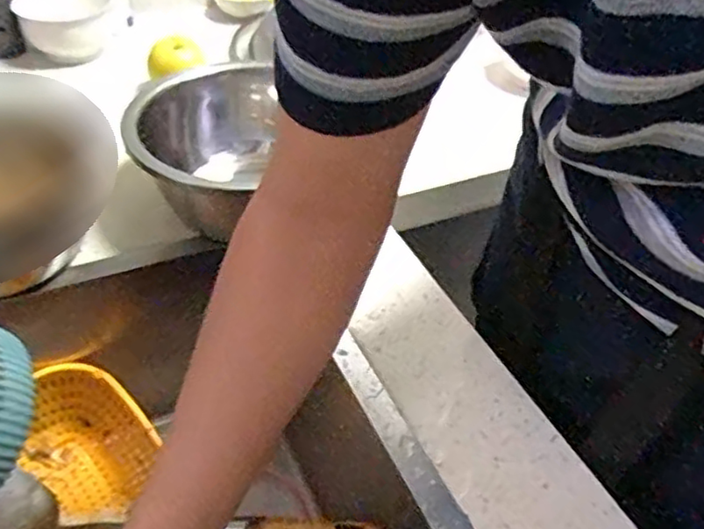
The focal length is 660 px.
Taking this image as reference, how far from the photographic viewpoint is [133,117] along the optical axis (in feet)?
1.952

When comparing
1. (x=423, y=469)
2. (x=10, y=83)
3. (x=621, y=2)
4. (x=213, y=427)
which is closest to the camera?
(x=621, y=2)

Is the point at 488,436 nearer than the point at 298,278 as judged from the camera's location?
No

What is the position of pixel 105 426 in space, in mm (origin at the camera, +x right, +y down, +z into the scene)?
(-244, 160, 650)

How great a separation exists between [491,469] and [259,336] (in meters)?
0.186

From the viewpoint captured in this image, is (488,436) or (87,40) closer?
(488,436)

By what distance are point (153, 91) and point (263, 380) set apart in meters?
0.357

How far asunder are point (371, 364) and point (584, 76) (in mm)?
307

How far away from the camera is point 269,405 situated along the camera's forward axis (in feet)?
1.362

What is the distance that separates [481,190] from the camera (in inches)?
28.98

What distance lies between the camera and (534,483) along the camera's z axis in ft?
1.487

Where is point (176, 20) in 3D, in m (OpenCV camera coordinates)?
(-0.266, -0.369, 0.972)

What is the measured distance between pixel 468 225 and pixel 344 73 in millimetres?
463

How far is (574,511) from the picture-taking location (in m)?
0.441

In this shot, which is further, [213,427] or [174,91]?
[174,91]

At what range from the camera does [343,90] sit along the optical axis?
12.41 inches

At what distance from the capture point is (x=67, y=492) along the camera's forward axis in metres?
0.619

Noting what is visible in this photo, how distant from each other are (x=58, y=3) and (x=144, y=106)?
0.359m

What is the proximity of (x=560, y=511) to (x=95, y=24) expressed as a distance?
0.800m

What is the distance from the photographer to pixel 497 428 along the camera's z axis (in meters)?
0.482

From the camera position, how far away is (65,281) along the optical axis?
0.569 m

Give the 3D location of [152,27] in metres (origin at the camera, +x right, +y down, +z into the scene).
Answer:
(-0.296, -0.352, 0.954)

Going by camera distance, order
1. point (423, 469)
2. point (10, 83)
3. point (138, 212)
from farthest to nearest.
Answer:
point (10, 83)
point (138, 212)
point (423, 469)
